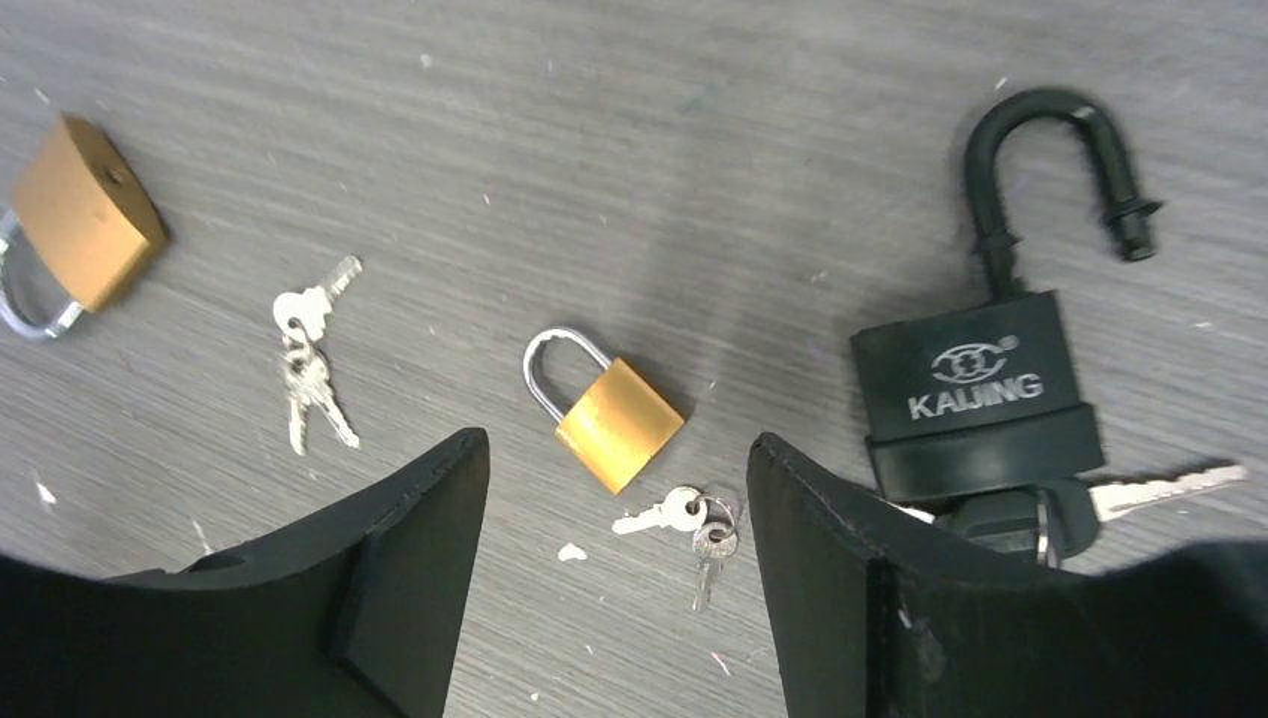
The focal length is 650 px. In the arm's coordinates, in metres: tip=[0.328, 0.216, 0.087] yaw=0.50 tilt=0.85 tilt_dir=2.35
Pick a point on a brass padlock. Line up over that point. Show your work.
Brass padlock: at (622, 422)
Going straight down, the gripper lands at: (672, 410)
Offset right in the image ≈ -0.016 m
Offset up in the image ≈ -0.004 m
Image right, in the arm's axes = (cos(yaw), sin(yaw)) = (cos(0.50), sin(0.50)) = (0.878, 0.479)
Image up, in the arm's axes = (-sin(yaw), cos(yaw)) = (-0.479, 0.878)
Move = offset right × image right + offset up × image up = -0.016 × (0.878, 0.479) + (-0.004) × (-0.479, 0.878) = (-0.012, -0.011) m
New position = tip + move = (0.328, 0.216) + (-0.012, -0.011) = (0.316, 0.205) m
Length of the move = √((-0.012)² + (-0.011)²) = 0.016 m
Lined up before moving (within 0.02 m)? 0.016 < 0.02, so yes
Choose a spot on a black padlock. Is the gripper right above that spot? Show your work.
Black padlock: at (980, 412)
Going straight down, the gripper lands at: (672, 410)
Offset right in the image ≈ 0.086 m
Offset up in the image ≈ 0.005 m
Image right, in the arm's axes = (cos(yaw), sin(yaw)) = (cos(0.50), sin(0.50)) = (0.878, 0.479)
Image up, in the arm's axes = (-sin(yaw), cos(yaw)) = (-0.479, 0.878)
Move = offset right × image right + offset up × image up = 0.086 × (0.878, 0.479) + 0.005 × (-0.479, 0.878) = (0.073, 0.046) m
New position = tip + move = (0.328, 0.216) + (0.073, 0.046) = (0.401, 0.262) m
Length of the move = √(0.073² + 0.046²) = 0.086 m
Lined up (within 0.02 m)? 0.086 ≥ 0.02, so no
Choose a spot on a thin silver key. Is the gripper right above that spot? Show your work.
Thin silver key: at (301, 307)
Going straight down, the gripper lands at: (672, 410)
Offset right in the image ≈ -0.152 m
Offset up in the image ≈ 0.034 m
Image right, in the arm's axes = (cos(yaw), sin(yaw)) = (cos(0.50), sin(0.50)) = (0.878, 0.479)
Image up, in the arm's axes = (-sin(yaw), cos(yaw)) = (-0.479, 0.878)
Move = offset right × image right + offset up × image up = -0.152 × (0.878, 0.479) + 0.034 × (-0.479, 0.878) = (-0.150, -0.043) m
New position = tip + move = (0.328, 0.216) + (-0.150, -0.043) = (0.178, 0.173) m
Length of the move = √((-0.150)² + (-0.043)²) = 0.156 m
Lined up (within 0.02 m)? 0.156 ≥ 0.02, so no
